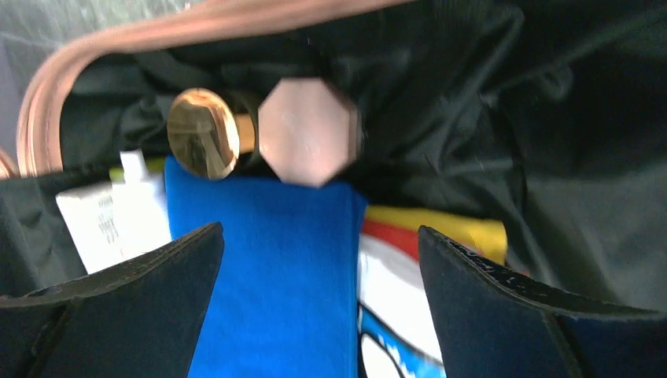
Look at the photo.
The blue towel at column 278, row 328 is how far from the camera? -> 20.6 centimetres
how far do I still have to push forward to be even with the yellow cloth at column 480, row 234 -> 3.0 centimetres
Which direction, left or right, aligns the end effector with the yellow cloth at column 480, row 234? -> right
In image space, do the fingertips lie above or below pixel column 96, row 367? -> above
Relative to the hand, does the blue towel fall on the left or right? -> left
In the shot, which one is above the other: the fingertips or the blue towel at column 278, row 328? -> the fingertips
